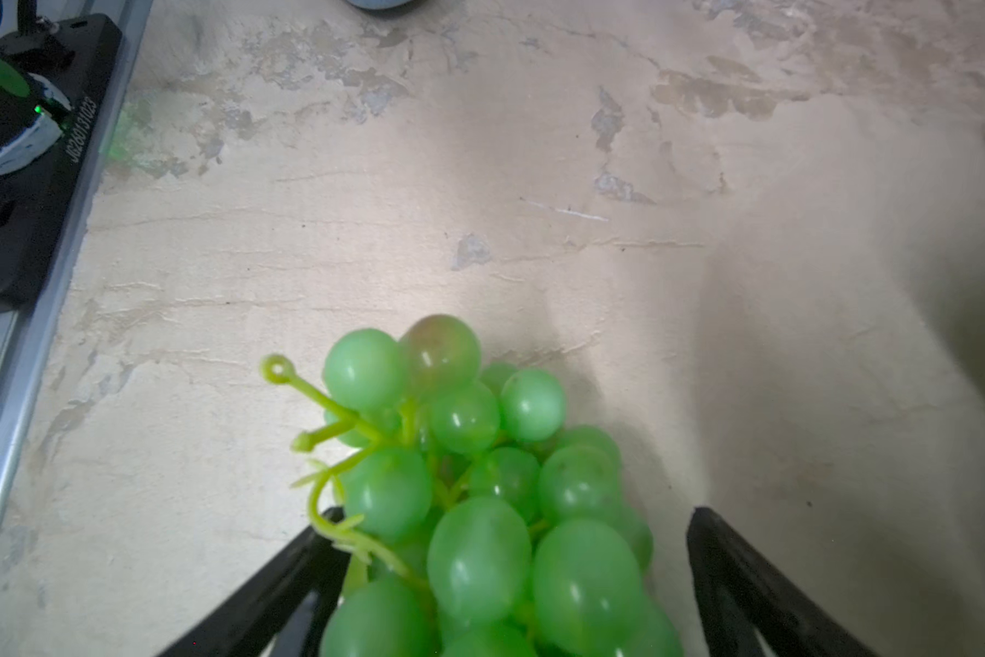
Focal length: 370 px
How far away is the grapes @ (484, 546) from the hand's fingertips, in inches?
1.5 in

